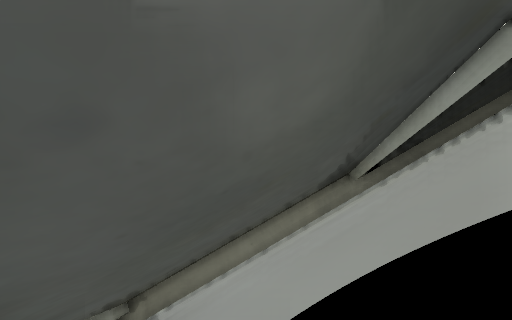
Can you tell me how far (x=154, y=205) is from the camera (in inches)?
11.74

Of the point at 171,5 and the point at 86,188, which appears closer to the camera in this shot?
the point at 171,5

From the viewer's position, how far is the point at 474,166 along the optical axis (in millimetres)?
34

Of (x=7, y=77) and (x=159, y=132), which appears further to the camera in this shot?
(x=159, y=132)

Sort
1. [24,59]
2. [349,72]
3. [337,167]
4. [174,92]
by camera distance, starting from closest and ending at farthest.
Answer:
[24,59] < [174,92] < [349,72] < [337,167]

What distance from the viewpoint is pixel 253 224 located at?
105.7 cm

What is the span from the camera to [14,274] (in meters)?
0.27

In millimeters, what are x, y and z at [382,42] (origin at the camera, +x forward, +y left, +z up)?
(235, -131, 122)

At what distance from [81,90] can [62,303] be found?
624 mm

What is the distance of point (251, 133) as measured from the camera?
0.858ft

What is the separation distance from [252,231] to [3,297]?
1.01 m

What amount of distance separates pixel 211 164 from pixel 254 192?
0.838ft

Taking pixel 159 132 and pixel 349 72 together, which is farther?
pixel 349 72

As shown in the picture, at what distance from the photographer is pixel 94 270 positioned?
0.41 m

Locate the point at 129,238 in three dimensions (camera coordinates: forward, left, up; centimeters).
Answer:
(35.9, 20.1, -12.5)

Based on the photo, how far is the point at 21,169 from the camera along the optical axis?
0.475 feet

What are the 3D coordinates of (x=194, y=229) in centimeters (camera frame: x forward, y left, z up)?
(53.4, 14.5, -16.4)

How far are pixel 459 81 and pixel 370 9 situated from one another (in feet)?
1.56

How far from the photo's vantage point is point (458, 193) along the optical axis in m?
0.02

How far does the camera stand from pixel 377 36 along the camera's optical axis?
220 mm

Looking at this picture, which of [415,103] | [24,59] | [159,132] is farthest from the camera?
[415,103]

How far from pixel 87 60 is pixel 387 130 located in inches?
30.31

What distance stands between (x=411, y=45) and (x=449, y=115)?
2.144ft
